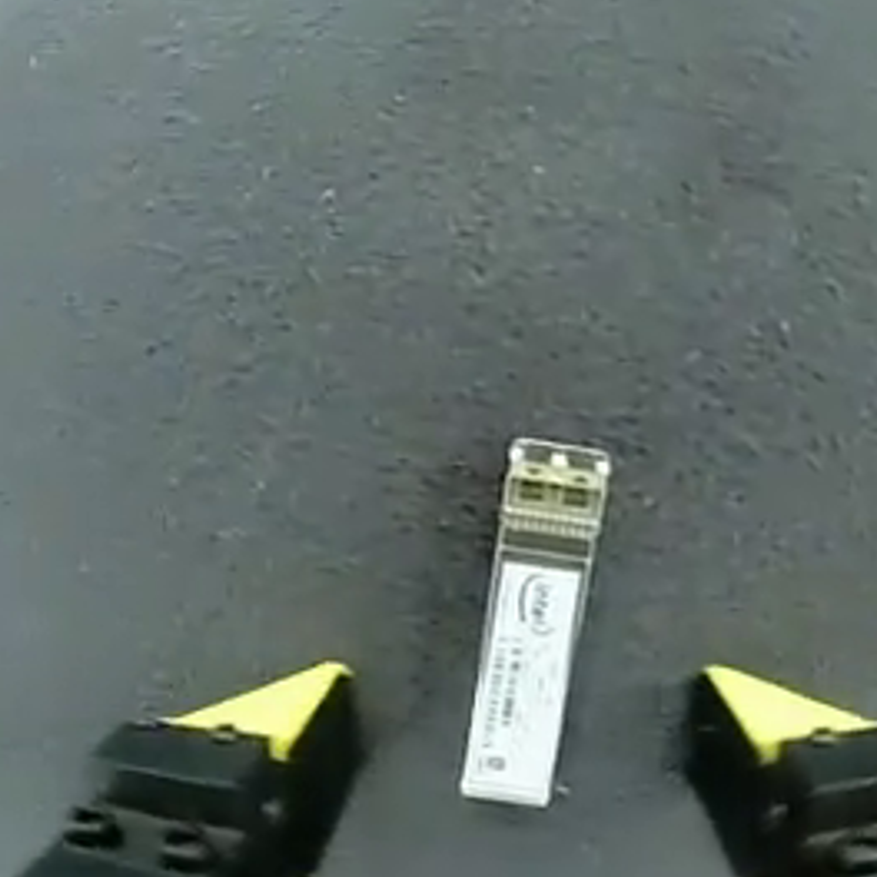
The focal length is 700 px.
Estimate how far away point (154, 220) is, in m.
0.108
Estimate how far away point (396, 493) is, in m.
0.104
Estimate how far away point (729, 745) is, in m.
0.086
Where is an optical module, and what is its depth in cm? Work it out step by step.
Pixel: (529, 666)
Edge pixels: (487, 616), (579, 631)
Size in pixels = sqrt((579 - 487)^2 + (631 - 616)^2) = 93 px
Physical size: about 1.3 cm
Distance from the camera = focal length * physical size / size in pixels = 700 * 1.3 / 93 = 9.8 cm
